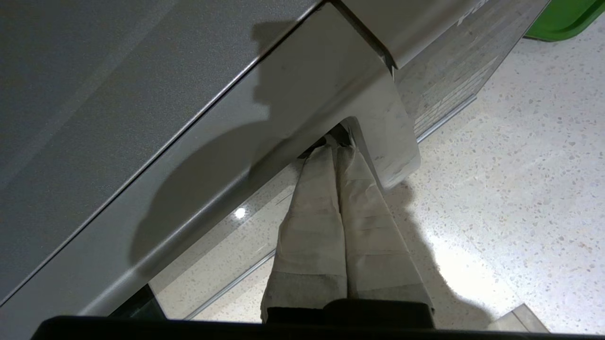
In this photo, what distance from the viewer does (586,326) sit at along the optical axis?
11.29 inches

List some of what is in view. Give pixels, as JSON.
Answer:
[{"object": "curved silver handle strip", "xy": [378, 123]}]

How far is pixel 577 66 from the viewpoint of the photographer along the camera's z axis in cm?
29.4

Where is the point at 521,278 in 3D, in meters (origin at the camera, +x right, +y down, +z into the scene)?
(0.215, 0.106, 0.295)

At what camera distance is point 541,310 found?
290 millimetres

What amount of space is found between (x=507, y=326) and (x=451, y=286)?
61 millimetres

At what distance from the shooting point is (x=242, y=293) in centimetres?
37.5

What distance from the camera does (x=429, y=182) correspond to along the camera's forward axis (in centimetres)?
32.7

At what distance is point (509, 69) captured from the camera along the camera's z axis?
0.310 m

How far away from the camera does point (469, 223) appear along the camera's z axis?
0.312 meters

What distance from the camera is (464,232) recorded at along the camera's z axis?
0.313 metres

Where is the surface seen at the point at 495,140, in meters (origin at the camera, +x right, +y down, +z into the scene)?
(0.197, -0.030, 0.309)

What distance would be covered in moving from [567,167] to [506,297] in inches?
5.49

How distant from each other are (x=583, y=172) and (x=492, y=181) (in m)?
0.079

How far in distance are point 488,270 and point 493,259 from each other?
0.012 metres
